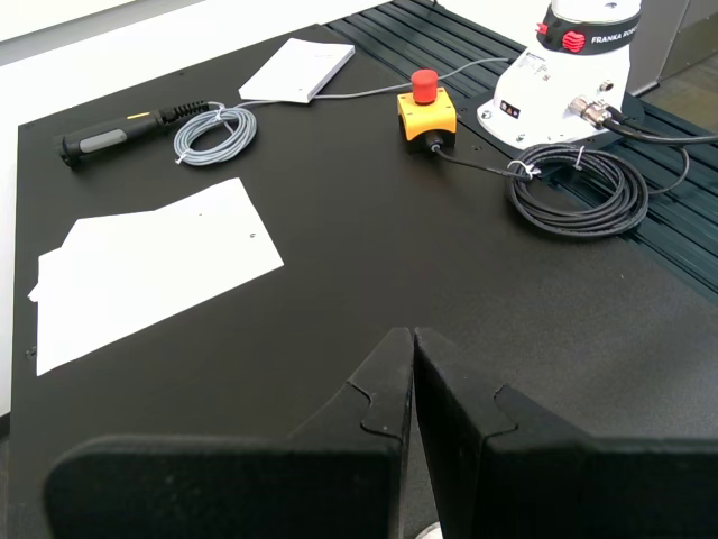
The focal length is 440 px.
For the point at column 186, row 265 versus the point at column 150, row 163, closer to the camera is the point at column 186, row 265.
Measured from the camera, the point at column 137, row 137 is 773 mm away.
As the crow flies, the point at column 328, row 355 to the point at column 187, row 291 is 205 mm.
Looking at the point at column 379, row 63 and the point at column 525, row 250, what sits nearer the lens is the point at column 525, row 250.
